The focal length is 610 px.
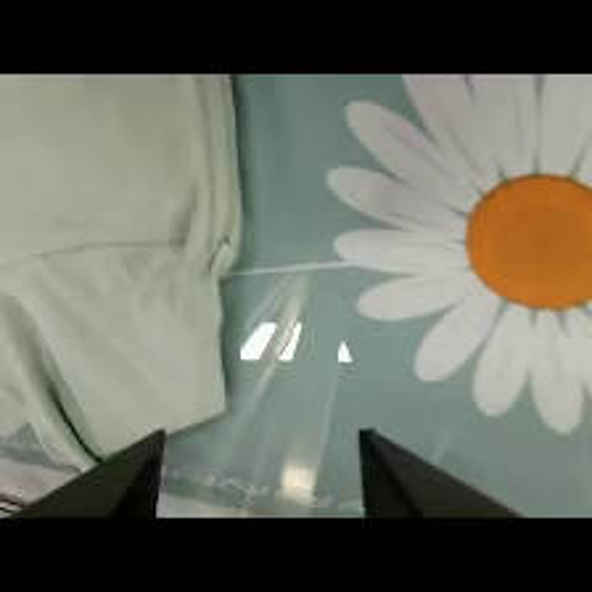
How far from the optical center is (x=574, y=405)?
0.631 ft

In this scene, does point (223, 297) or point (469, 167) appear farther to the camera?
point (223, 297)

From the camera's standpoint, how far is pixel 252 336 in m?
0.239

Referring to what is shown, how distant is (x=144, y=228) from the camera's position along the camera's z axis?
230 mm

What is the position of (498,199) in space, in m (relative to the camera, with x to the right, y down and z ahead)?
(0.065, -0.035, 0.163)

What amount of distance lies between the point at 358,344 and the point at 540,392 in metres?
0.060

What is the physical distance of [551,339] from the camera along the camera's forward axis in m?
0.178

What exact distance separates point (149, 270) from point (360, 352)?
0.091m

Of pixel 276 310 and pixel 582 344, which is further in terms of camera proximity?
pixel 276 310

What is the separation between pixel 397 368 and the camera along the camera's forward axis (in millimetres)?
212

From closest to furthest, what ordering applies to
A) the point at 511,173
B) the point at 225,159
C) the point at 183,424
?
1. the point at 511,173
2. the point at 225,159
3. the point at 183,424

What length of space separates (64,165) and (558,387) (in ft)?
0.622

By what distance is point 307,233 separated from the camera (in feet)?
0.636

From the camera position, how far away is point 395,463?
0.165 m

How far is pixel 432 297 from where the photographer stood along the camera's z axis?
0.187m

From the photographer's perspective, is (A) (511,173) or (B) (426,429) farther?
(B) (426,429)

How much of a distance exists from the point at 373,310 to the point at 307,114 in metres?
0.066

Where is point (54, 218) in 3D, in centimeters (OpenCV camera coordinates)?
(-8.4, -4.6, 25.2)

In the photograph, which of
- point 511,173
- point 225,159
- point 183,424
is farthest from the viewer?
point 183,424

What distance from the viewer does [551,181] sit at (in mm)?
155

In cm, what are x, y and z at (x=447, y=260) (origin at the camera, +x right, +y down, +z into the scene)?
(5.7, -2.1, 18.2)

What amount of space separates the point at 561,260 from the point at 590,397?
49 millimetres
